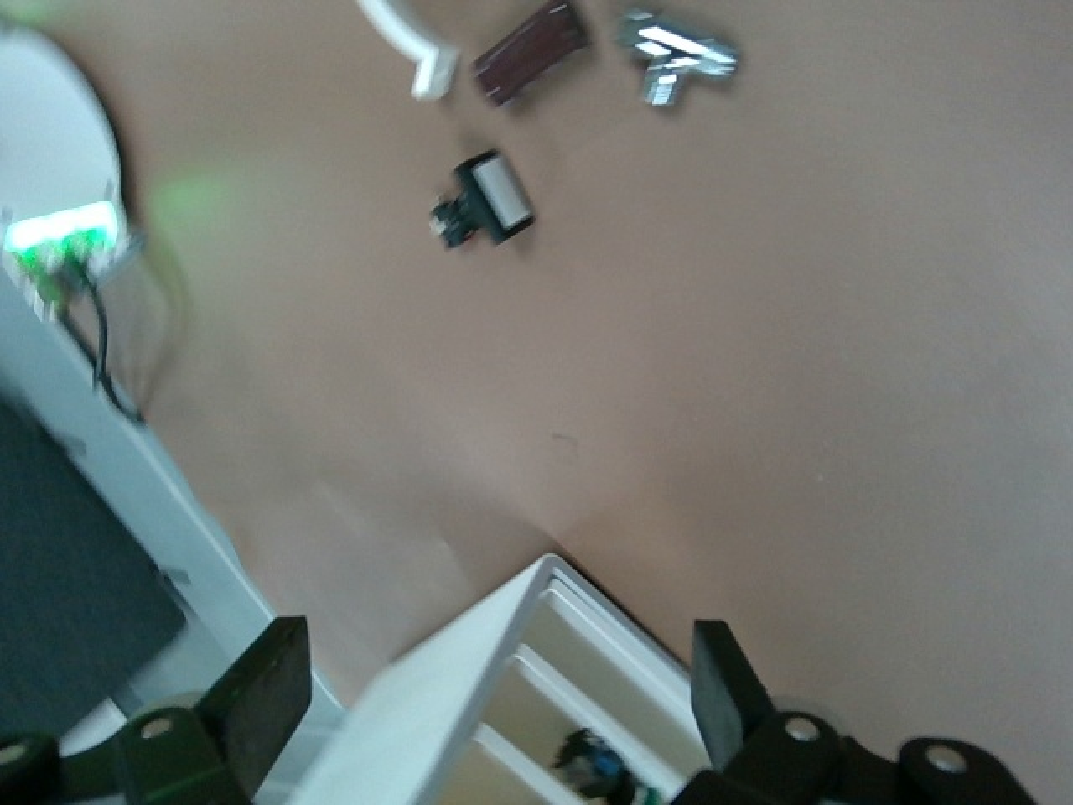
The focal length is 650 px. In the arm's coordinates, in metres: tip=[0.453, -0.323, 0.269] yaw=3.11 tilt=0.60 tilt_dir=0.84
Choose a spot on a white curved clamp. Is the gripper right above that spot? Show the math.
White curved clamp: at (419, 41)
Where the gripper would land: (709, 294)
Gap right in the picture ~ -0.174 m
Gap up in the picture ~ 0.133 m
Picture right, in the arm's axes = (cos(yaw), sin(yaw)) = (cos(3.11), sin(3.11)) = (-1.000, 0.032)
Picture up, in the arm's axes = (-sin(yaw), cos(yaw)) = (-0.032, -1.000)
Move = gap right * picture right + gap up * picture up = -0.174 * (-1.000, 0.032) + 0.133 * (-0.032, -1.000) = (0.170, -0.139) m
New position = tip + move = (0.453, -0.323) + (0.170, -0.139) = (0.623, -0.462) m
Length of the move = sqrt(0.170**2 + (-0.139)**2) = 0.220 m
Lined up (within 0.02 m)? 0.220 >= 0.02, so no
